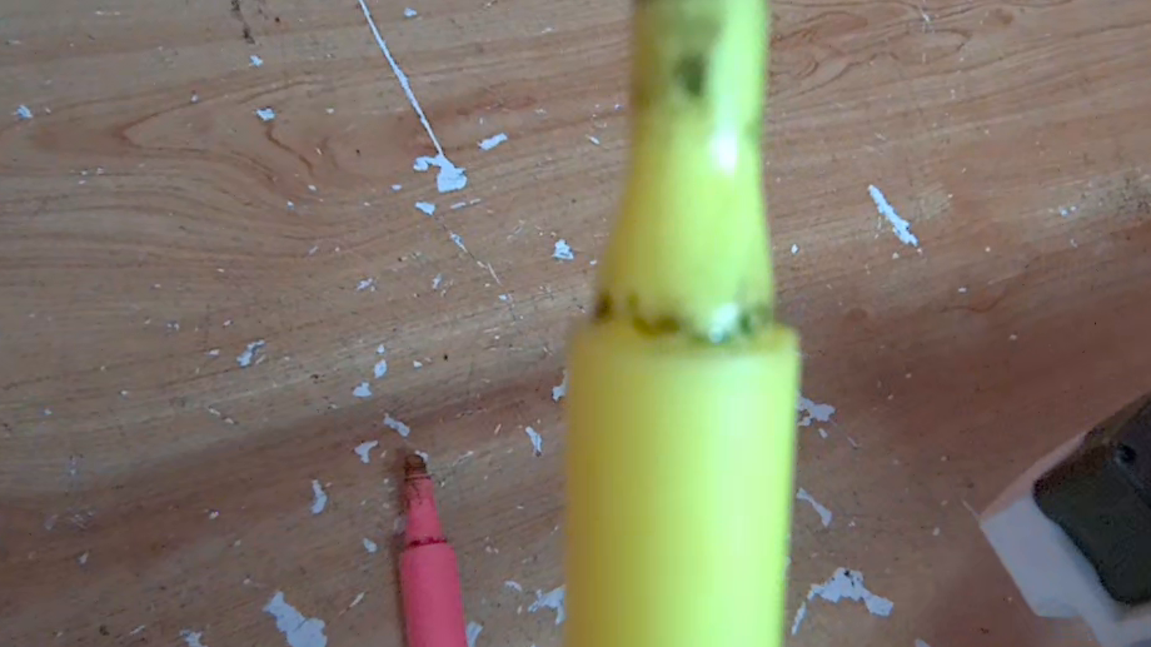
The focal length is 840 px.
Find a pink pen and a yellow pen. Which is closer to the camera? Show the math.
Pink pen: pixel (427, 563), depth ~ 23.0 cm
Yellow pen: pixel (659, 366), depth ~ 5.0 cm
Depths: 5.0 < 23.0
Answer: yellow pen
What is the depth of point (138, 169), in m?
0.248
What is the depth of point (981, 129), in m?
0.367
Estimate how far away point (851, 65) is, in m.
0.354
